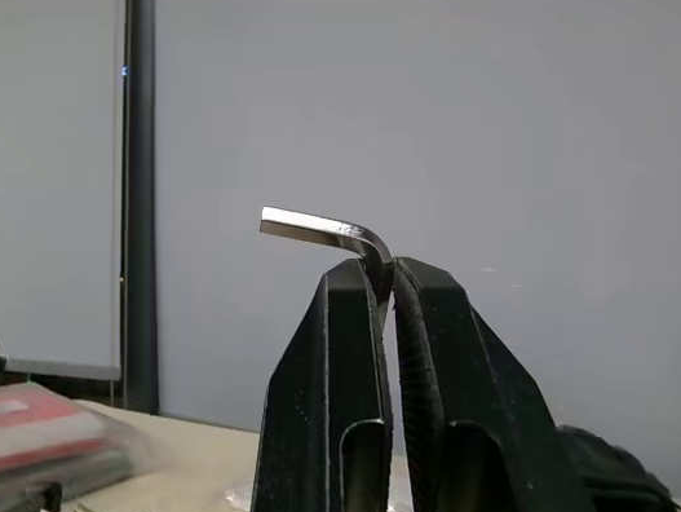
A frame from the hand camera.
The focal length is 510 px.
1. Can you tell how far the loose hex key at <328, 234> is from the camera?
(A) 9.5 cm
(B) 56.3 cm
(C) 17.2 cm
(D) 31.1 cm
(A) 9.5 cm
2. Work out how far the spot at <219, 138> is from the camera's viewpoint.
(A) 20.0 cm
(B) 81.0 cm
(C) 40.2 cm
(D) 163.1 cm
(B) 81.0 cm
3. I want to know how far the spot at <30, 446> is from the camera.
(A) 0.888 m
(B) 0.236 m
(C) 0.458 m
(C) 0.458 m
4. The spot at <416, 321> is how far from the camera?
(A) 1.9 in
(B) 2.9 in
(B) 2.9 in
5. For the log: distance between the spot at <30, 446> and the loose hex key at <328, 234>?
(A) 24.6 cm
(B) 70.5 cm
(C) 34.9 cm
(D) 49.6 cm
(D) 49.6 cm
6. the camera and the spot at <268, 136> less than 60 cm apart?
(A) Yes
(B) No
(B) No
